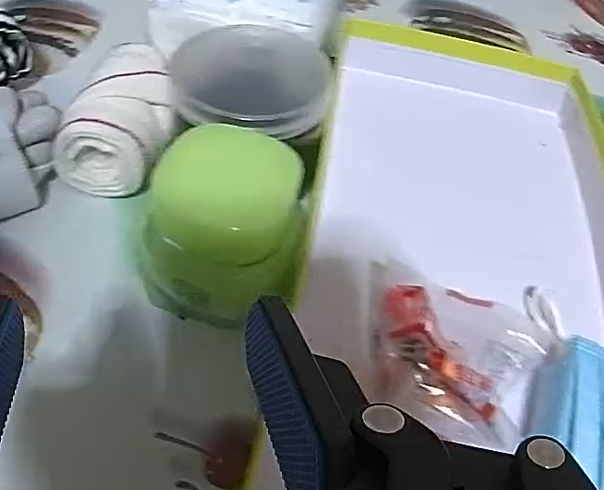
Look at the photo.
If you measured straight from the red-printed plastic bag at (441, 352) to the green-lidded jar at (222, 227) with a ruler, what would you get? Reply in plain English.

Roughly 0.084 metres.

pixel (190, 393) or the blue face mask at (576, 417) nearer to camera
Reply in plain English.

The blue face mask at (576, 417) is closest.

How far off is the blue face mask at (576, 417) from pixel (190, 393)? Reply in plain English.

Approximately 0.138 metres.

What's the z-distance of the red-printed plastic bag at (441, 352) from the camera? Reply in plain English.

The red-printed plastic bag at (441, 352) sits about 0.185 metres away.

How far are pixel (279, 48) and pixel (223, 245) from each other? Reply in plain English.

~0.105 metres

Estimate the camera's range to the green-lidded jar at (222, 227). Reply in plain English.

0.176 metres from the camera.

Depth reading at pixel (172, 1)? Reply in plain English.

Depth: 0.255 metres.

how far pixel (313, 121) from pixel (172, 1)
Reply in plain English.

I get 0.101 metres.

